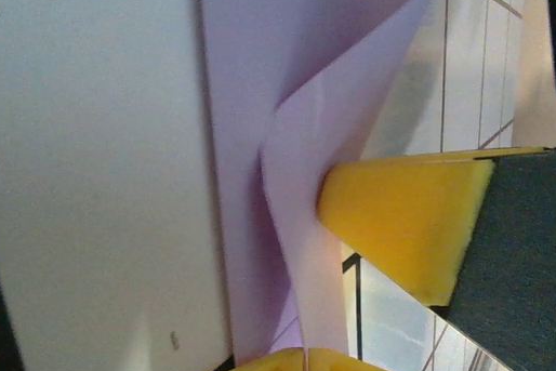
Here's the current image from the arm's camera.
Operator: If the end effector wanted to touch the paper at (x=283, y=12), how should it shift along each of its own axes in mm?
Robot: Left by 5 mm, then up by 70 mm, then forward by 32 mm
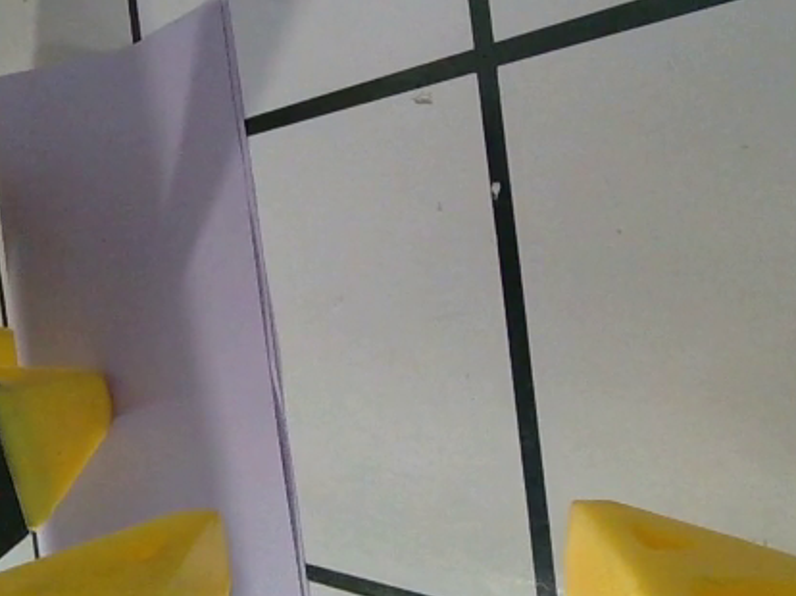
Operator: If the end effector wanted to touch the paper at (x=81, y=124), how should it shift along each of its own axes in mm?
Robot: Left by 85 mm, then up by 13 mm, then forward by 140 mm
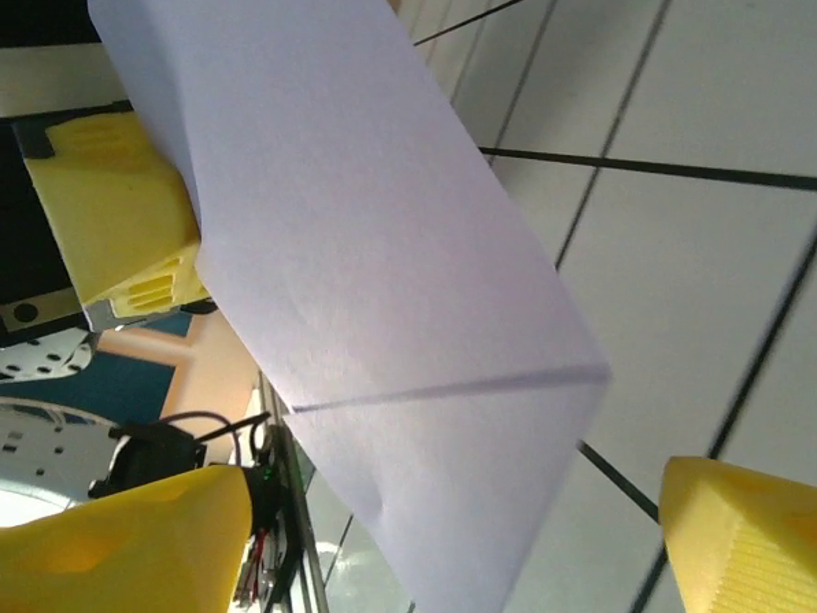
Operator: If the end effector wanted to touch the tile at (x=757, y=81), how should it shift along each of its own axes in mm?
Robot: Right by 96 mm, then up by 56 mm, then forward by 109 mm
